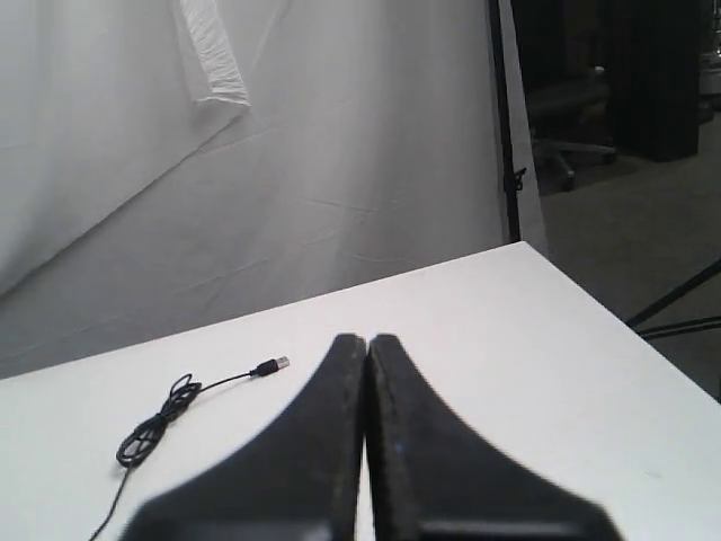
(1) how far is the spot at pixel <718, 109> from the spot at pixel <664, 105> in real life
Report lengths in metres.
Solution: 0.634 m
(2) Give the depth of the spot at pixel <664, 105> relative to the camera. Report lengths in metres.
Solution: 1.998 m
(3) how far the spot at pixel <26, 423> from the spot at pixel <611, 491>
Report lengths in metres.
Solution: 0.560 m
